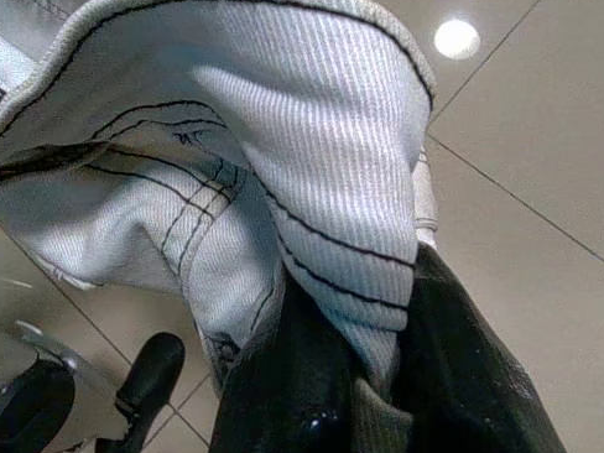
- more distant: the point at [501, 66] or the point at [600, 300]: the point at [501, 66]
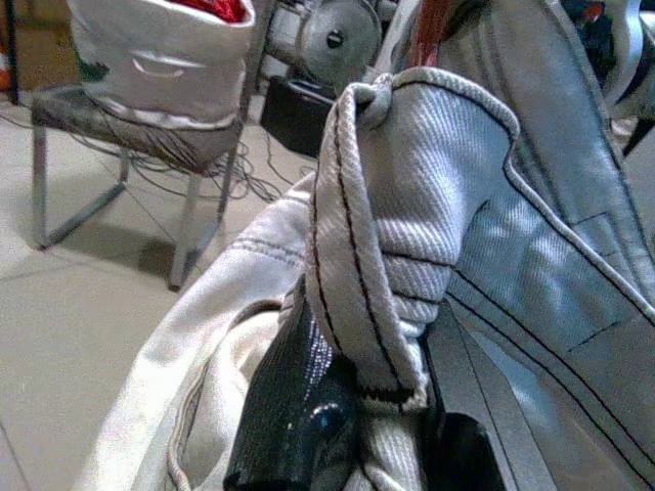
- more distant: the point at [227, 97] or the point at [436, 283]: the point at [227, 97]
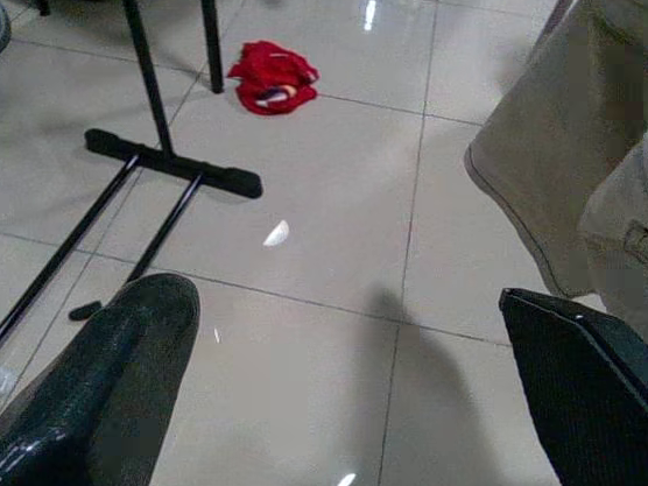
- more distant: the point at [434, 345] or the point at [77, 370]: the point at [434, 345]
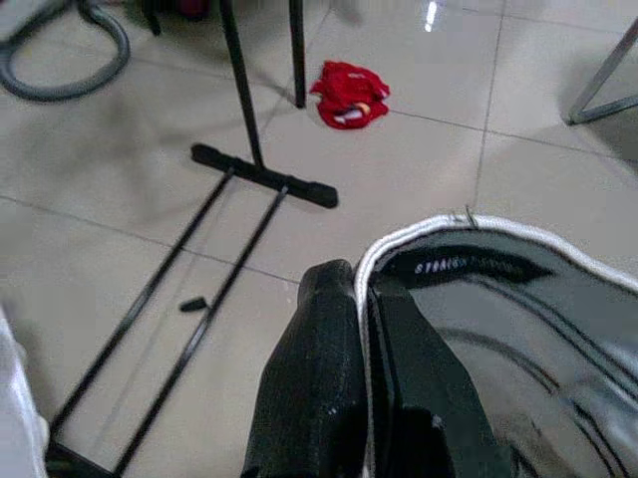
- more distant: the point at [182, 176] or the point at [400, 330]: the point at [182, 176]
